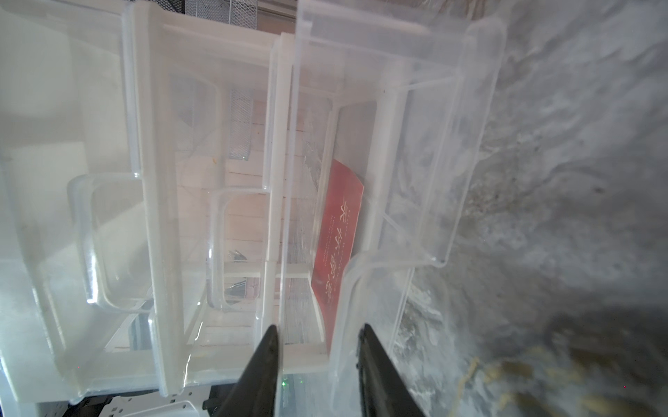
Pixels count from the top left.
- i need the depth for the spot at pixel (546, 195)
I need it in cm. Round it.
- Approx. 7cm.
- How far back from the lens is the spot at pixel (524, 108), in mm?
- Approx. 72mm.
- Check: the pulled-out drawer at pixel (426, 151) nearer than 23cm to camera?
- Yes.
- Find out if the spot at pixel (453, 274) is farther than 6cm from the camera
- Yes.
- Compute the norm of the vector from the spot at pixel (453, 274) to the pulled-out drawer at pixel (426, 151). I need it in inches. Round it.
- Approx. 2in.
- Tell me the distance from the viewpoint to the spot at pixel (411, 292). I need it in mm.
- Approx. 123mm.
